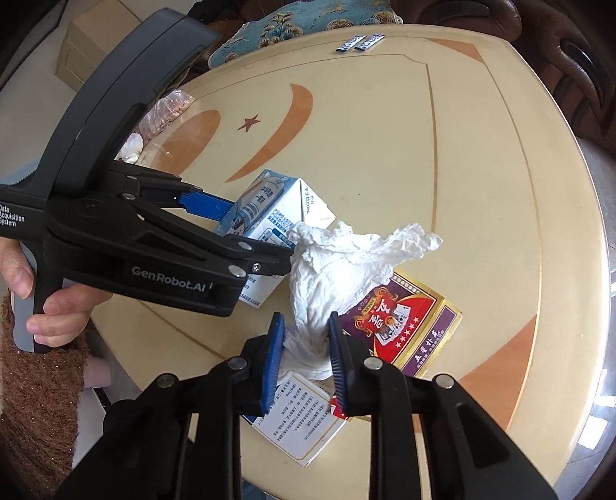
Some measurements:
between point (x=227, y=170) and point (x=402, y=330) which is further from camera Point (x=227, y=170)
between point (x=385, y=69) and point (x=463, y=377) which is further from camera Point (x=385, y=69)
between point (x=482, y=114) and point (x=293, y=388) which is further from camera Point (x=482, y=114)
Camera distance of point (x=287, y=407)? 0.137m
